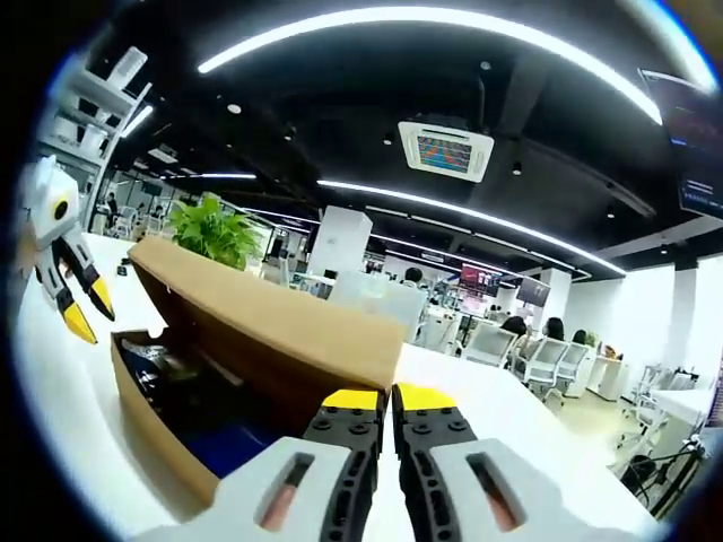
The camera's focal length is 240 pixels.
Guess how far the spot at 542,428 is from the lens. 14.6 in
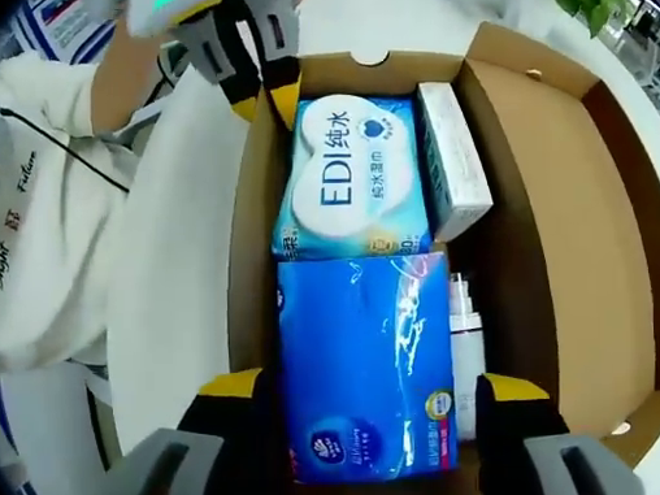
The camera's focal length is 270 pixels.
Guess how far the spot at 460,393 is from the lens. 5.6 in
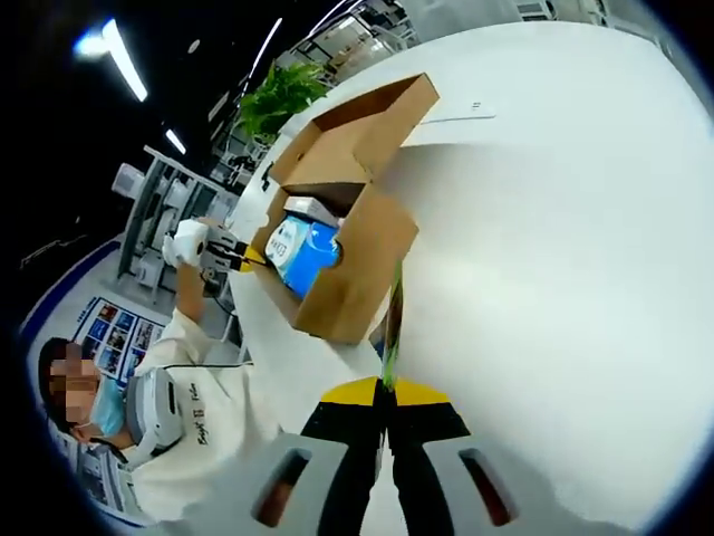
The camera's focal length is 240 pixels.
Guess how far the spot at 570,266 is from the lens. 5.7 in
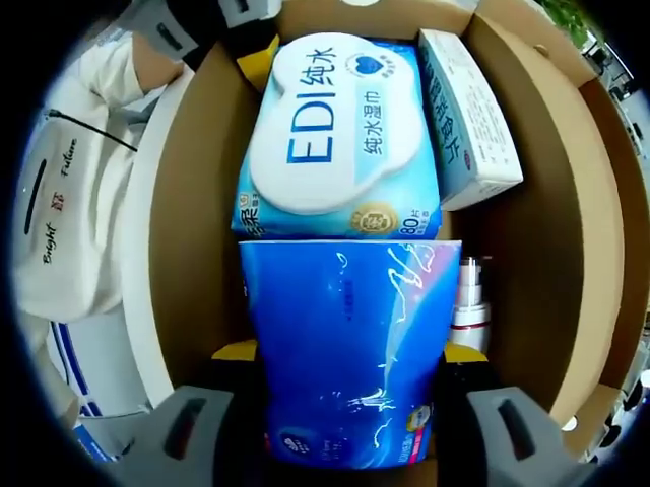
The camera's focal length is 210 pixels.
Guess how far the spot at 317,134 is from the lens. 3.0 in
